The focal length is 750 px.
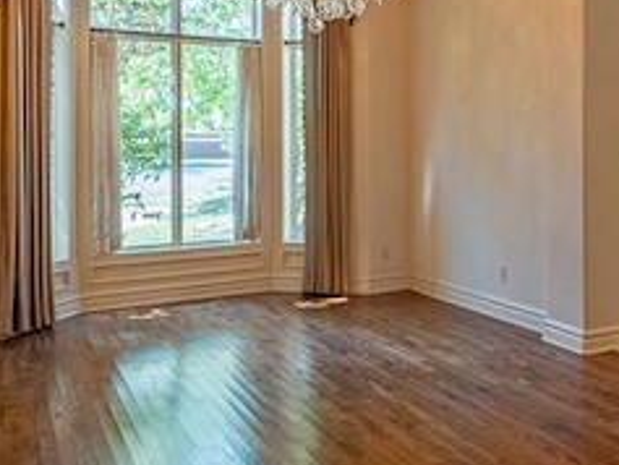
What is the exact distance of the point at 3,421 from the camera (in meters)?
3.86

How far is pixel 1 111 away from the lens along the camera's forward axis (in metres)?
5.27

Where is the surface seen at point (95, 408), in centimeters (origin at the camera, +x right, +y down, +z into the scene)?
(-94, 80, 396)

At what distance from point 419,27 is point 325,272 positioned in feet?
7.08

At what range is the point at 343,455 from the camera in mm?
3161

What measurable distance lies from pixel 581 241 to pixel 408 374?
127cm

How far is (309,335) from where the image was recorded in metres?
5.09

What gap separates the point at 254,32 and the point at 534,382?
3915 millimetres

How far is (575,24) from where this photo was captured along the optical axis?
13.7 feet

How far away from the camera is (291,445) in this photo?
332 centimetres

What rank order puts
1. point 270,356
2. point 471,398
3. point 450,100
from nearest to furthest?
1. point 471,398
2. point 270,356
3. point 450,100

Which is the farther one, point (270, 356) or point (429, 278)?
point (429, 278)

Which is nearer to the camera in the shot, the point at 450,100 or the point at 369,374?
the point at 369,374

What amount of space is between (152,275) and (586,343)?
3.47 metres

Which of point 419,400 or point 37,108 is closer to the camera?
point 419,400

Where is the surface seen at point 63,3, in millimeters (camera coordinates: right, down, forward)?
(-1724, -1696, 5845)

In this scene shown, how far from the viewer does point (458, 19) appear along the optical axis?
5514 mm

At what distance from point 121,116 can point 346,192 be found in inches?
71.1

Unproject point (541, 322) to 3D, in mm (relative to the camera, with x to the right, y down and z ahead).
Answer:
(1520, 584, 4767)

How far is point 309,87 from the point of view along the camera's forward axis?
242 inches

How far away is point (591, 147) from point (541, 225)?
0.71 metres

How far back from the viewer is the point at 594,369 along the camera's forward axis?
3991 millimetres

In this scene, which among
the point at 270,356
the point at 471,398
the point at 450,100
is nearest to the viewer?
the point at 471,398
